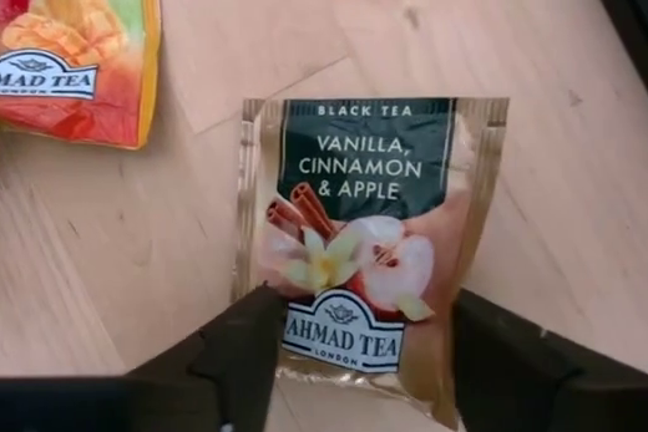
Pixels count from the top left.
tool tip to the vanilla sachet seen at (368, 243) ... 0.026 m.
